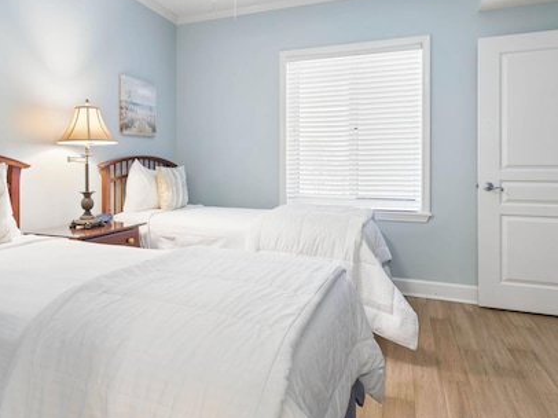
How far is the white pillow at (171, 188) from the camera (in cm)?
372.5
